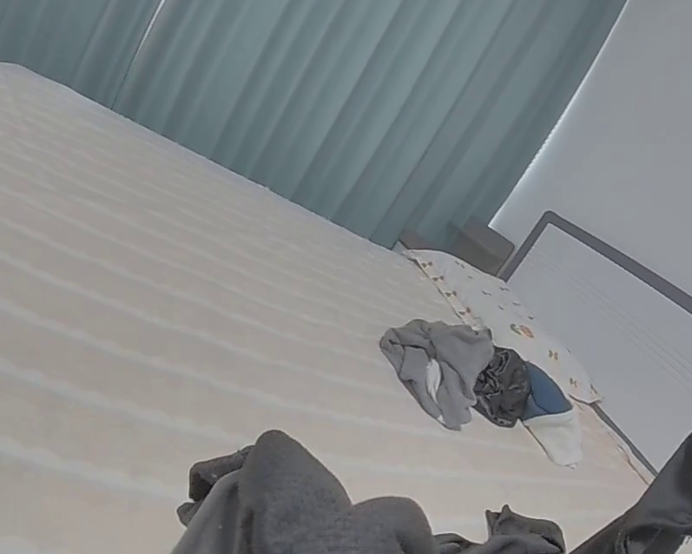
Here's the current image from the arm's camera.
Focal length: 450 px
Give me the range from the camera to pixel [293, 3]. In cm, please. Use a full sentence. Relative to the camera, pixel [293, 3] sits at a depth of 144.5 cm.
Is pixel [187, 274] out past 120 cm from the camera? No
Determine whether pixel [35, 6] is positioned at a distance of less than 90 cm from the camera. No
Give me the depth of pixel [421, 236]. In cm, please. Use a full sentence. The depth of pixel [421, 236] is 204.7 cm.
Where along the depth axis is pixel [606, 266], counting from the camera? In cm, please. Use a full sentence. The z-distance from the camera to pixel [606, 266] is 146.5 cm.
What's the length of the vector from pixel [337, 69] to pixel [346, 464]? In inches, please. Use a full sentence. distance from pixel [337, 69] to pixel [346, 464] is roughly 58.6 in
